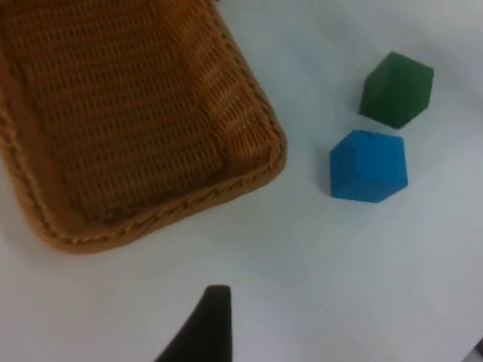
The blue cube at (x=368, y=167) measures 2.7 inches across.
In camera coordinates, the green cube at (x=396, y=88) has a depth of 17.5 inches.
